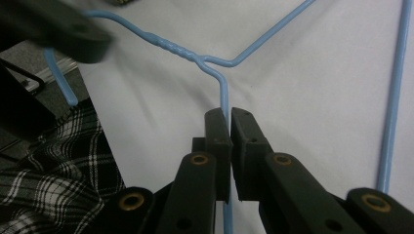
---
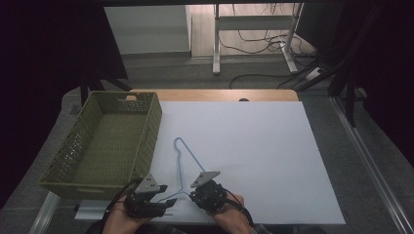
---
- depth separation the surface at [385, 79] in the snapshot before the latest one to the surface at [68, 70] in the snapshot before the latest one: 86.6 cm
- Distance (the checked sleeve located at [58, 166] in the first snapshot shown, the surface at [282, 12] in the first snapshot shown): 25.4 cm
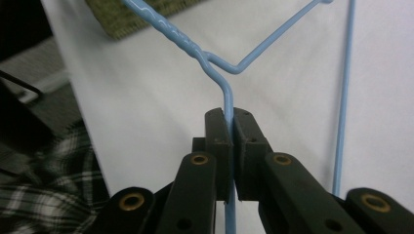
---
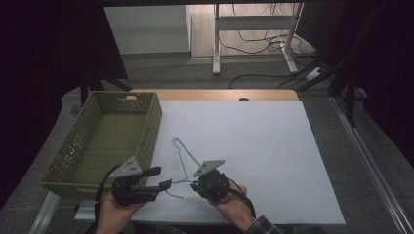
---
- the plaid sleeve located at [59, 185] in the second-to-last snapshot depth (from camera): 23.9 cm
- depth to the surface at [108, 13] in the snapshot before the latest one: 19.5 cm
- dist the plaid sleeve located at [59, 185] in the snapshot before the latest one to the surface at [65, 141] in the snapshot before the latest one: 5.4 cm
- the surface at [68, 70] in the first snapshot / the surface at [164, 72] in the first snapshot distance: 106.5 cm
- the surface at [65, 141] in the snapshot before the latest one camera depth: 26.1 cm
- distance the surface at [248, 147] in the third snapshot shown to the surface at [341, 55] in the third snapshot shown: 16.6 cm
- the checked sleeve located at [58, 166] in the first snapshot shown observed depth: 21.4 cm
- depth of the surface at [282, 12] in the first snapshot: 16.7 cm
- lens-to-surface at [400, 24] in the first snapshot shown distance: 15.0 cm
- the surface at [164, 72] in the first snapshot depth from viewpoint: 15.8 cm
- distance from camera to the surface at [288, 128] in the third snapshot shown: 16.3 cm
